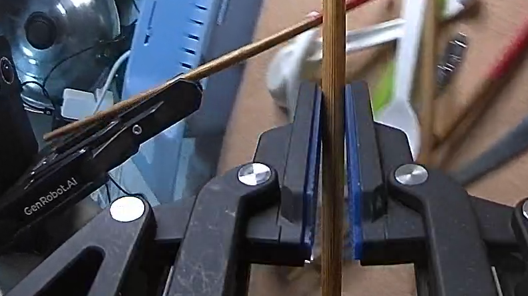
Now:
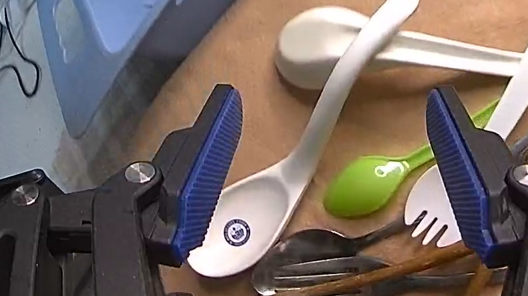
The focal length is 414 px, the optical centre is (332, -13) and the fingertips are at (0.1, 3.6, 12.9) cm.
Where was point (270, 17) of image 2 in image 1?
[263, 72]
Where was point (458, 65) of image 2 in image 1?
[368, 43]
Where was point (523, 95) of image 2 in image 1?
[409, 50]
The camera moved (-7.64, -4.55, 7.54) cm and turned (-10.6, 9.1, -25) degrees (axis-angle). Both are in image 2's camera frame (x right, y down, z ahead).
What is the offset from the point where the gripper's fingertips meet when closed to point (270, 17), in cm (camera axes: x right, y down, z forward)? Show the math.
Same point in image 1: (263, 72)
Lens distortion: small
Corrected for the turn = (263, 72) rotated by (10.6, -9.1, 25) degrees = (182, -54)
Shift in x = 182 − 270 = -88 px
Pixels from centre = 182 − 332 = -150 px
Depth = (focal length × move right − pixels from centre × move ahead) ÷ shift = (414 × (-7.64) − (-150) × 7.54) ÷ (-88) = (-3162.96 − (-1131)) ÷ (-88) = -2031.96 ÷ (-88) = 23.1 cm
Right of the camera = (x − centre x) × depth ÷ focal length = (270 − 332) × 23.1 ÷ 414 = -3.5 cm
Down from the camera = (y − centre y) × depth ÷ focal length = (17 − (-13)) × 23.1 ÷ 414 = 1.7 cm
Offset = (right, down, depth) − fingertips = (-3.5, 1.7, 23.1) − (0.1, 3.6, 12.9) = (-3.6, -1.9, 10.2) cm
Between the fingers? no
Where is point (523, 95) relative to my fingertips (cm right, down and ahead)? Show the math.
Same point in image 1: (409, 50)
Lens distortion: too large to triangulate
Depth ≈ 15.0 cm
Right of the camera ≈ 7.7 cm
Down from the camera ≈ 4.3 cm
Offset = (right, down, depth) − fingertips = (7.7, 4.3, 15.0) − (0.1, 3.6, 12.9) = (7.6, 0.7, 2.1) cm
Between the fingers? no
